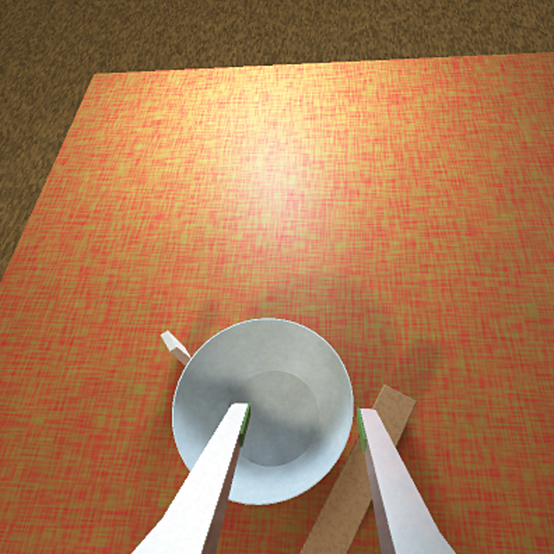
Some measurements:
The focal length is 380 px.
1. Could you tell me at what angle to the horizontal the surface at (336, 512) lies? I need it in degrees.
0
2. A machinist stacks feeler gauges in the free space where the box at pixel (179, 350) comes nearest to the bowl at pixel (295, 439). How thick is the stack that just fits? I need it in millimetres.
33
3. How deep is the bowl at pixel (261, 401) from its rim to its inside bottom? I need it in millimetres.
67
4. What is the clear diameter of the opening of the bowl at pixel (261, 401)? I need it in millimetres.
149
